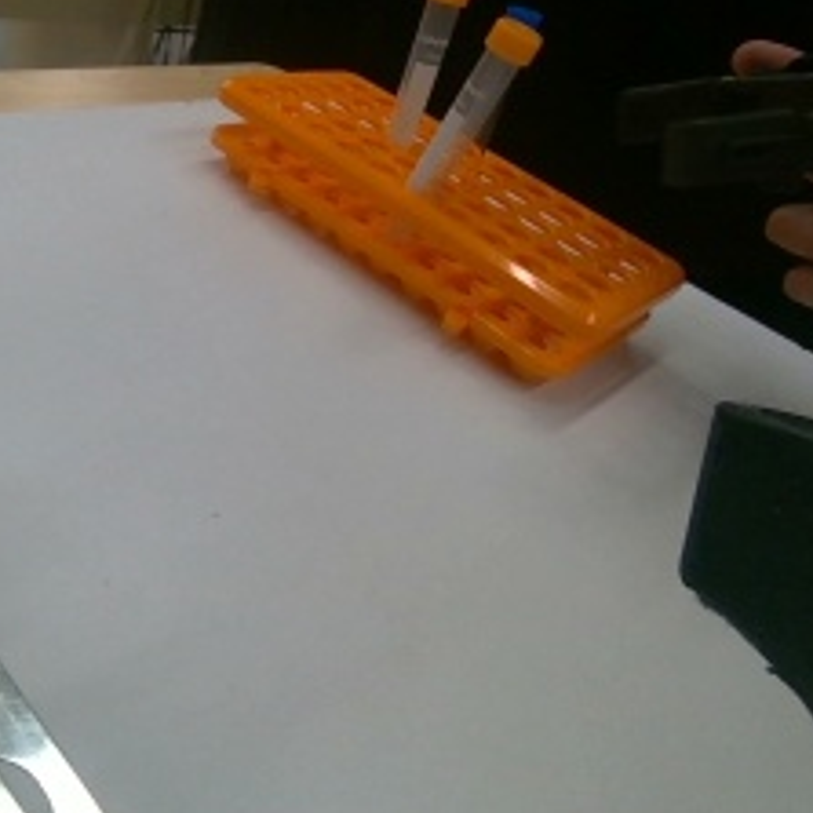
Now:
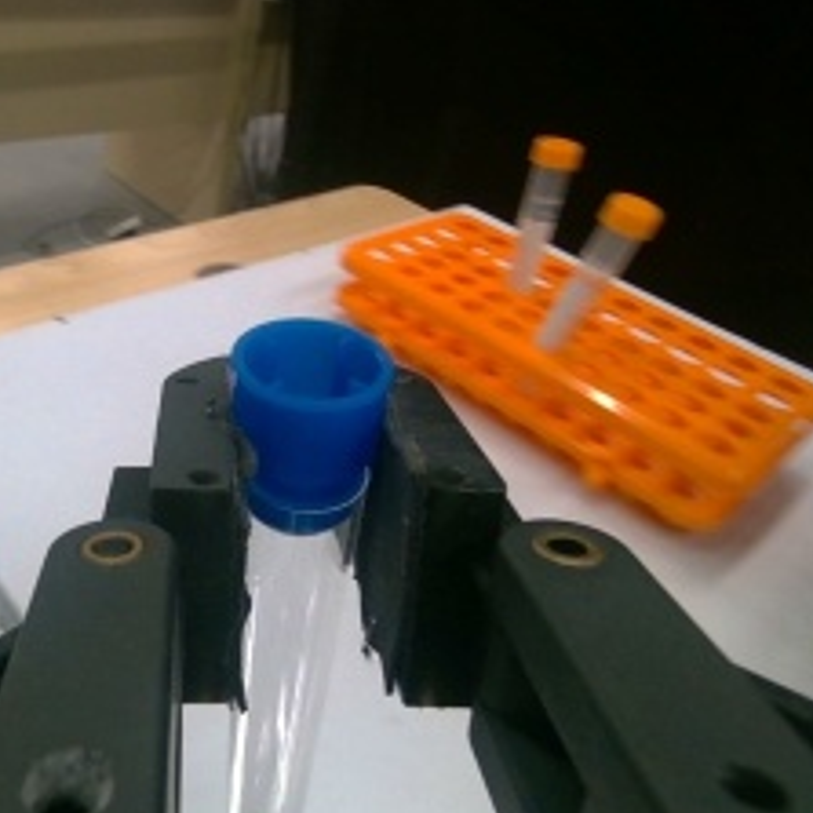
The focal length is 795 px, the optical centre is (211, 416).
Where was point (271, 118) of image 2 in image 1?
[183, 35]
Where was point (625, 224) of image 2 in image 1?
[504, 45]
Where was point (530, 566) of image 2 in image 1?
on the gripper
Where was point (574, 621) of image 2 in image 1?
on the gripper
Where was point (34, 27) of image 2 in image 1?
out of view
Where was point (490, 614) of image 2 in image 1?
on the gripper
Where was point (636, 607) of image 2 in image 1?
on the gripper
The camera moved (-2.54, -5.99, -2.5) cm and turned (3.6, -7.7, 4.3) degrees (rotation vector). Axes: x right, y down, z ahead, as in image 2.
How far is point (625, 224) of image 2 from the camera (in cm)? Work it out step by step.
Match in image 1: (504, 45)
Lens distortion: small
Corrected for the turn = (504, 45) rotated by (-3.6, 7.7, -4.3) degrees = (593, 59)
Disparity in y = 59 − 224 = -165 px
Pixels from centre = 59 − 416 = -357 px
Depth = (focal length × move down − pixels from centre × move ahead) / disparity = (795 × (-5.99) − (-357) × (-2.5)) / (-165) = (-4762.05 − 892.5) / (-165) = -5654.55 / (-165) = 34.3 cm
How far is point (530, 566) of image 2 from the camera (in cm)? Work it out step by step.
Match in image 1: it moves with the camera, so can't triangulate
Depth ≈ 7.0 cm
